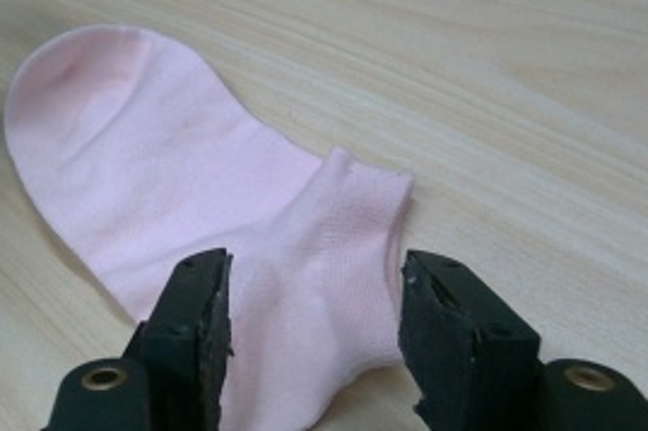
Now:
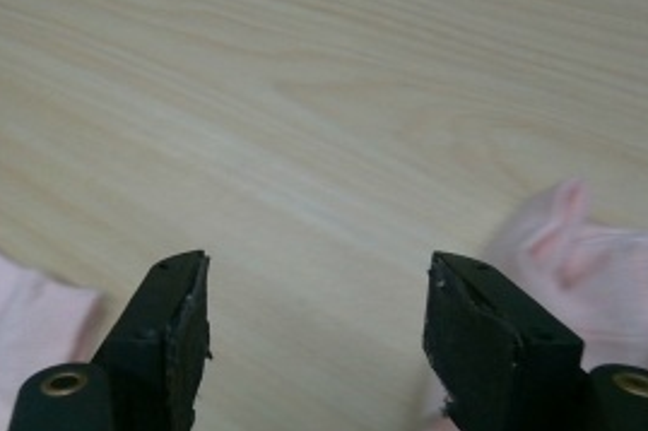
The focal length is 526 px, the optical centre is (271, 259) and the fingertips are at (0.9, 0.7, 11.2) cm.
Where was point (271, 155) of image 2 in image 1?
[514, 160]
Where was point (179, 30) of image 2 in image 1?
[377, 0]
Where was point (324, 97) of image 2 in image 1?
[581, 87]
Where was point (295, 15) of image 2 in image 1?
out of view
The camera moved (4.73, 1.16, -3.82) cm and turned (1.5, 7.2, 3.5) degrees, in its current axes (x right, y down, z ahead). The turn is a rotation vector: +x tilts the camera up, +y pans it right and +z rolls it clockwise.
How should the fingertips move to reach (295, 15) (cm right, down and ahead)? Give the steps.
In image 1: out of view, so can't triangulate
Depth by eye: about 24.8 cm
Right of the camera = (x - centre x) * depth / focal length = (295 - 271) * 24.8 / 526 = 1.1 cm
Down from the camera = (y - centre y) * depth / focal length = (15 - 259) * 24.8 / 526 = -11.5 cm
Offset = (right, down, depth) - fingertips = (1.1, -11.5, 24.8) - (0.9, 0.7, 11.2) = (0.2, -12.2, 13.6) cm
Is that point where the fingertips would close? no
